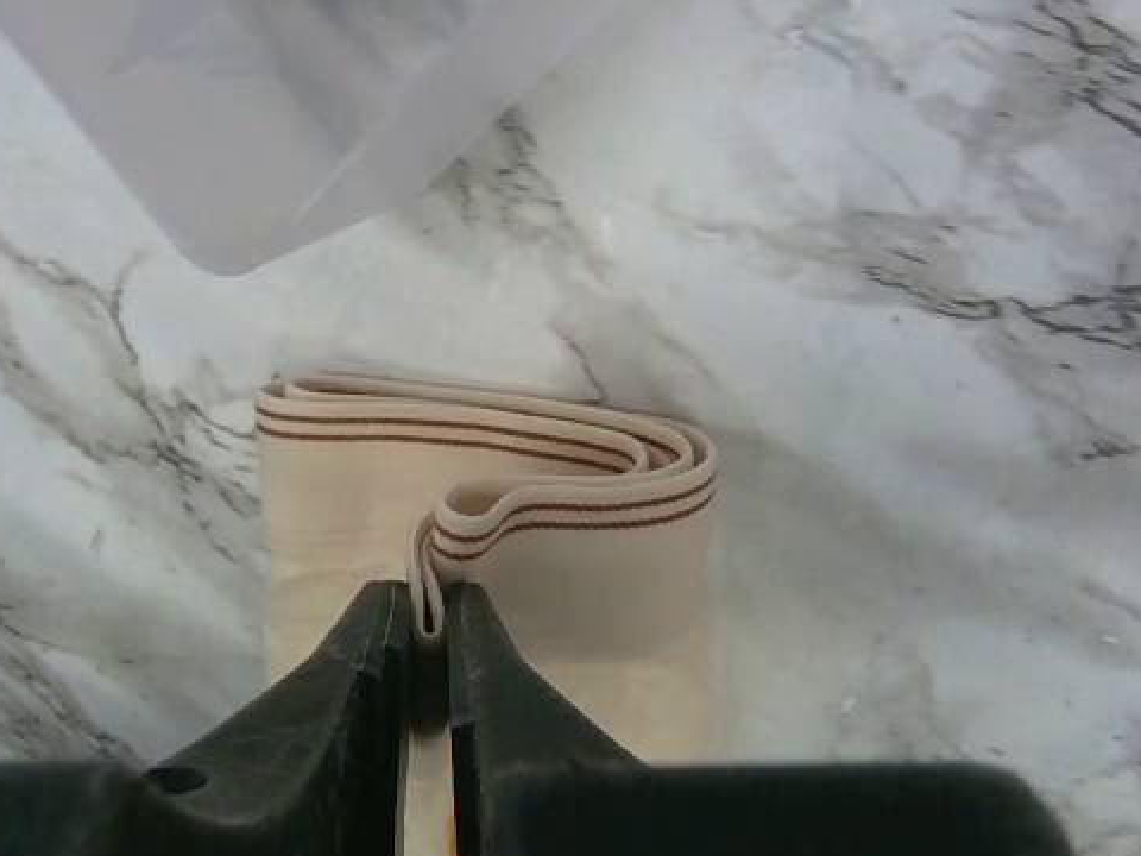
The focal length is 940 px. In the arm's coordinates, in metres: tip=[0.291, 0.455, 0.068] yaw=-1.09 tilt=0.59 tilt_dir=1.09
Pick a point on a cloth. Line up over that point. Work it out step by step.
Cloth: pixel (569, 507)
Going straight down, the gripper lands at: (456, 571)
Gap right in the picture ≈ 0.016 m
Gap up in the picture ≈ 0.010 m
Picture right, in the arm's axes = (cos(yaw), sin(yaw)) = (cos(-1.09), sin(-1.09)) = (0.462, -0.887)
Picture up, in the arm's axes = (-sin(yaw), cos(yaw)) = (0.887, 0.462)
Move = gap right × picture right + gap up × picture up = 0.016 × (0.462, -0.887) + 0.010 × (0.887, 0.462) = (0.016, -0.010) m
Goal = tip + move = (0.291, 0.455) + (0.016, -0.010) = (0.307, 0.445) m
Length of the move = √(0.016² + (-0.010)²) = 0.019 m
Already lined up (within 0.02 m)? 0.019 < 0.02, so yes
